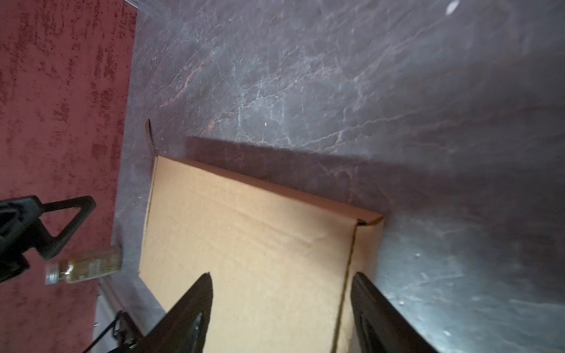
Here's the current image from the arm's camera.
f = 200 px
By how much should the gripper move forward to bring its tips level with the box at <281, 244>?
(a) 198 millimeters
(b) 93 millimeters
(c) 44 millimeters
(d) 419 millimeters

c

